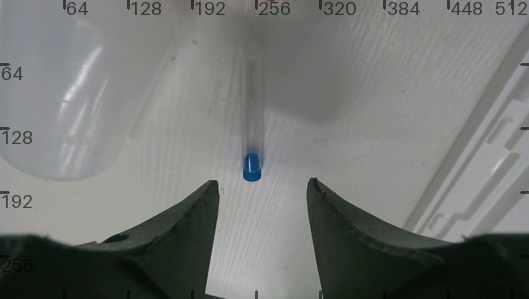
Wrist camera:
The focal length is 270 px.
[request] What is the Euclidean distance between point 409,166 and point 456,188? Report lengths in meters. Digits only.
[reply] 0.031
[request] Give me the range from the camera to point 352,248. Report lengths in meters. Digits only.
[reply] 0.074
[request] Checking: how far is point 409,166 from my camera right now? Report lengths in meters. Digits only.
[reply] 0.175
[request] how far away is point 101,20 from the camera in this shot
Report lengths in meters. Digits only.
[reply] 0.097
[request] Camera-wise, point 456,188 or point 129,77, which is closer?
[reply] point 129,77
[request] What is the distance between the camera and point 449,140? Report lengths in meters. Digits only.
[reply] 0.162
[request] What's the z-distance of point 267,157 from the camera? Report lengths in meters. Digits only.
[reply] 0.185
